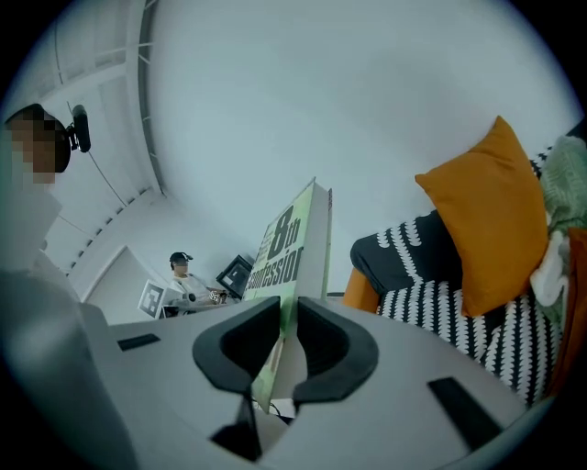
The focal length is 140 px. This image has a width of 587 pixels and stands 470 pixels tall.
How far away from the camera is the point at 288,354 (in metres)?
0.096

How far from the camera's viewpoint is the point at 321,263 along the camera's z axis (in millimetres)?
122

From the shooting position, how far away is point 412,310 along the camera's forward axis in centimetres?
36.5

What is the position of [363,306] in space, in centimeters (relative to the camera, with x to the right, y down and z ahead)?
(33.2, 35.4, 57.3)

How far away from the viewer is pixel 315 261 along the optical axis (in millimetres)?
120

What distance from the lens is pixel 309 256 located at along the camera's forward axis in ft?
0.389

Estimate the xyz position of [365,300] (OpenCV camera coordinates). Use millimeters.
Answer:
(345, 332, 586)

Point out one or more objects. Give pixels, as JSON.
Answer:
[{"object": "book", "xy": [294, 247]}]

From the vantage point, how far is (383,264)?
55.4cm

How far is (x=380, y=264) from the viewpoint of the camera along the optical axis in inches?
22.38

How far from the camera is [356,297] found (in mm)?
597
